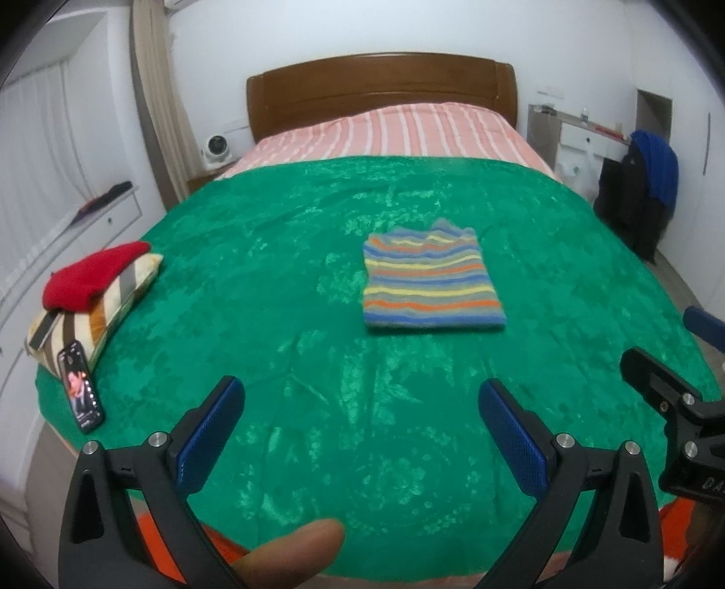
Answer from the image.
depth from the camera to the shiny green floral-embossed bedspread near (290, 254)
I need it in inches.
20.6
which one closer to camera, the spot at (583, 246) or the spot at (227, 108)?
spot at (583, 246)
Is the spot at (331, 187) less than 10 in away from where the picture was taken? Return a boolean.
false
